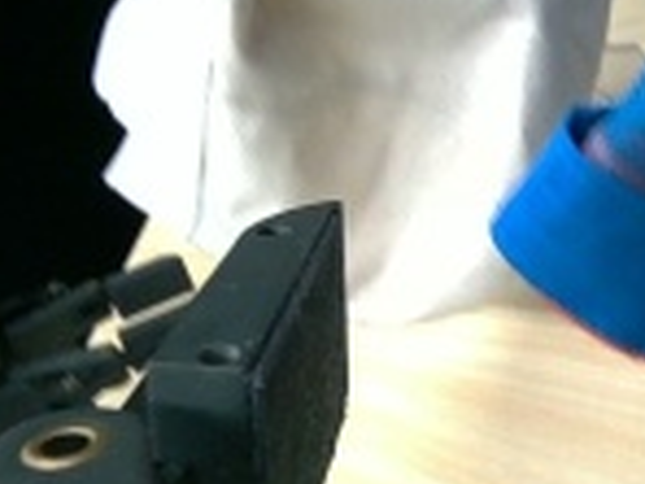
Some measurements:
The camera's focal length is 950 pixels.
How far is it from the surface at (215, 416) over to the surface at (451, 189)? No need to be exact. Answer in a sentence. It comes to 9 inches.
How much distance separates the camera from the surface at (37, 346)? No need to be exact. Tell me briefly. 19 inches from the camera.
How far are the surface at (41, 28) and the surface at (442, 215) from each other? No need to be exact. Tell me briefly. Around 47 inches, point to point.
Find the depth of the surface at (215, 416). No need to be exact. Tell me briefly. Looks like 3 inches.
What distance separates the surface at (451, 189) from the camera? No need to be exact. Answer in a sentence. The depth is 11 inches.
